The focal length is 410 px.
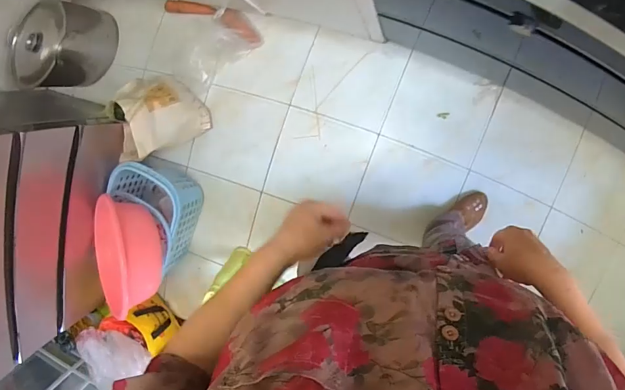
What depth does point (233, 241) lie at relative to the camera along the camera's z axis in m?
1.39

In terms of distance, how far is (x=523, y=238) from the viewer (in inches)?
18.10

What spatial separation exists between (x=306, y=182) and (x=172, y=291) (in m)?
0.67

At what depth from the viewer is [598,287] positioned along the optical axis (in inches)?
42.24

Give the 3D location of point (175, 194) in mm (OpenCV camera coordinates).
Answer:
(-406, -15, 1154)

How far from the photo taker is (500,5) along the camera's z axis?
49.6 cm

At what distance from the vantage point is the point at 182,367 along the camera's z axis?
1.129 feet

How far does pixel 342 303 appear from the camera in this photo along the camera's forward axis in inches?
11.26

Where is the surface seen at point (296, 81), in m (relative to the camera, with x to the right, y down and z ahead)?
(-0.060, -0.365, 1.260)

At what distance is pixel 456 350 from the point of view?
24.7 centimetres

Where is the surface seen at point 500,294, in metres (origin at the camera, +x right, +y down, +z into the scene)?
(0.154, 0.078, 0.299)

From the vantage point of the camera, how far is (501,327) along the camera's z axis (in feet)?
0.88

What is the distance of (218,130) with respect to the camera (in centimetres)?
132.5
